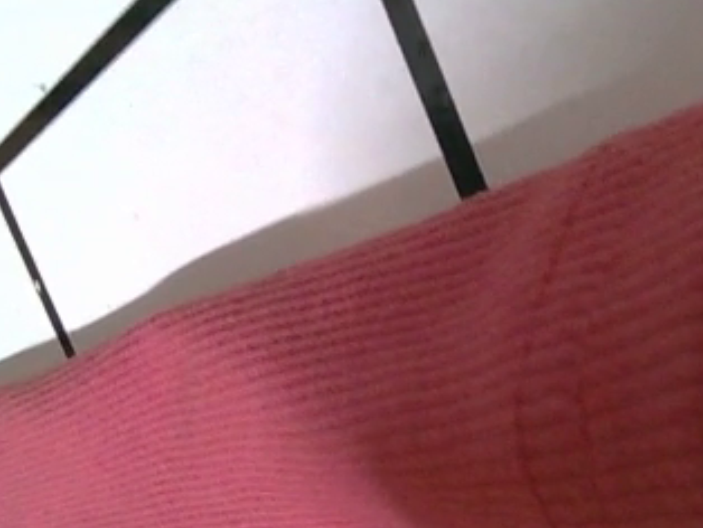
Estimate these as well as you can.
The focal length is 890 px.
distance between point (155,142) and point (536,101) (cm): 6
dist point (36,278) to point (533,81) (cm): 11
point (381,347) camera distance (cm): 9
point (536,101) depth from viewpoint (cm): 8
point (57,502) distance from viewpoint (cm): 16
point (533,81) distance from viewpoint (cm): 8
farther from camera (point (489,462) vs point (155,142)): point (155,142)
